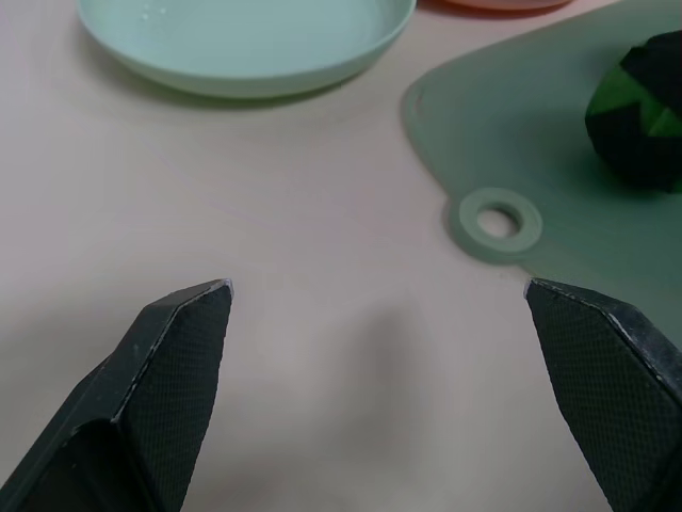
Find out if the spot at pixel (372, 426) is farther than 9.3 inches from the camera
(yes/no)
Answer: no
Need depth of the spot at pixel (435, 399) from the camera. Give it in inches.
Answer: That's 5.0 inches.
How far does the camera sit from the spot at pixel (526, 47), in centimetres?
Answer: I'd say 25.1 centimetres.
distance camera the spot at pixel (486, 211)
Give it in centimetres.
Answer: It's about 17.5 centimetres away.
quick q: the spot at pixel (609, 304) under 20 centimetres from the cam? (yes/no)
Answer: yes
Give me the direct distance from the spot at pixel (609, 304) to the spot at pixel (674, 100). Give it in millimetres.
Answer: It's about 123 millimetres.
